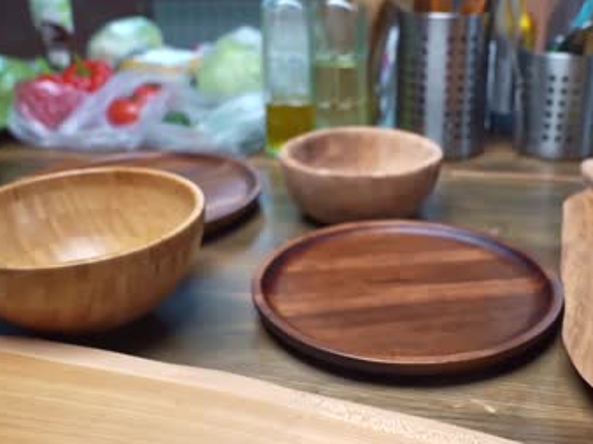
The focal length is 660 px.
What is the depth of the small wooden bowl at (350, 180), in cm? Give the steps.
Opposite edges: (282, 174), (442, 162)
Real span: about 17.7 cm
Apparent span = sqrt((442 - 282)^2 + (174 - 162)^2) = 160 px
Depth = focal length * real span / apparent span = 660 * 17.7 / 160 = 73.0 cm
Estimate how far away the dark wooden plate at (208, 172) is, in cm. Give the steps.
Opposite edges: (51, 168), (261, 189)
Real span: about 27.8 cm
Apparent span = sqrt((261 - 51)^2 + (189 - 168)^2) = 211 px
Depth = focal length * real span / apparent span = 660 * 27.8 / 211 = 87.0 cm
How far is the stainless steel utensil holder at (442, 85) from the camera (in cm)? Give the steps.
Opposite edges: (451, 11), (448, 159)
Real span: about 21.5 cm
Apparent span = sqrt((451 - 448)^2 + (159 - 11)^2) = 148 px
Depth = focal length * real span / apparent span = 660 * 21.5 / 148 = 95.9 cm
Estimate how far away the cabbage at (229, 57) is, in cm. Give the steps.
Opposite edges: (229, 31), (229, 98)
Real span: about 11.8 cm
Apparent span = 98 - 31 = 67 px
Depth = focal length * real span / apparent span = 660 * 11.8 / 67 = 116.2 cm
